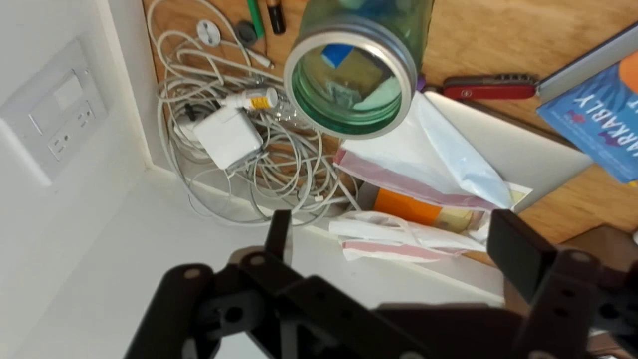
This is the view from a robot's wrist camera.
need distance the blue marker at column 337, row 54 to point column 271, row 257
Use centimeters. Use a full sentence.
The 3D distance between the blue marker at column 337, row 54 and point column 271, row 257 comes to 17.8 centimeters.

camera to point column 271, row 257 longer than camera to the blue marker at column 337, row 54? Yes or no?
no

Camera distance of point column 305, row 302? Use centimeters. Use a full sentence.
The range from the camera to point column 305, row 302 is 8.8 centimeters.

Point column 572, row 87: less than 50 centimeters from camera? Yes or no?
yes

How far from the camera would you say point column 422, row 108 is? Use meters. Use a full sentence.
The z-distance from the camera to point column 422, row 108 is 0.415 meters.

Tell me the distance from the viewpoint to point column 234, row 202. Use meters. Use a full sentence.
The camera is separated from point column 234, row 202 by 0.601 meters.

